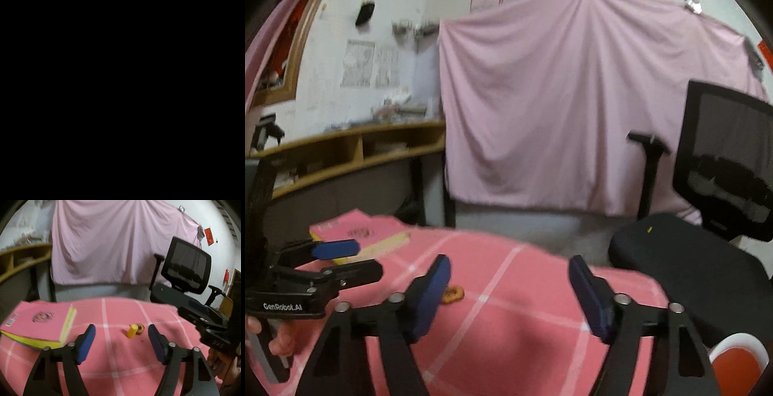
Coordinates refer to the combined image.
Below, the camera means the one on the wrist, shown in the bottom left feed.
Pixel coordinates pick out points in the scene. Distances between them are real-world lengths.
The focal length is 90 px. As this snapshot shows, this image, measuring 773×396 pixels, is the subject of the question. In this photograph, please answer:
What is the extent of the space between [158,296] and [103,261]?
62.6 cm

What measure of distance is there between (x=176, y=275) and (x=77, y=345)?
2.876 feet

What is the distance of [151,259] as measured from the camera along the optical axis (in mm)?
865

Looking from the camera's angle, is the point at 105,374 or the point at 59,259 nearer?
the point at 105,374

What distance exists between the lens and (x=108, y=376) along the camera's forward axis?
0.333ft

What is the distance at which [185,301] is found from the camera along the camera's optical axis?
0.515 meters

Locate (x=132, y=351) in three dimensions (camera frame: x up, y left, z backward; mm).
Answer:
(-88, -21, -147)

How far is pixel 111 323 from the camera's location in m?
0.196

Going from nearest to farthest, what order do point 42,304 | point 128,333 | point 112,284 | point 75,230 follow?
1. point 128,333
2. point 42,304
3. point 75,230
4. point 112,284

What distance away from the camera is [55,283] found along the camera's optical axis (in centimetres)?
75.7

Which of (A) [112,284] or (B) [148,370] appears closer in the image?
(B) [148,370]

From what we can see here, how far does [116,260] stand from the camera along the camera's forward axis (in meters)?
0.827

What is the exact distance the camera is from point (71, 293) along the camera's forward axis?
0.952 metres

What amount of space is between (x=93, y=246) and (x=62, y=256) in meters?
0.315

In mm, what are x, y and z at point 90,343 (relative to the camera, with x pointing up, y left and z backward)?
(-46, 34, -92)

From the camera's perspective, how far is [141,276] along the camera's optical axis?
3.074 feet

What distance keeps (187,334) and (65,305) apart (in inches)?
13.75
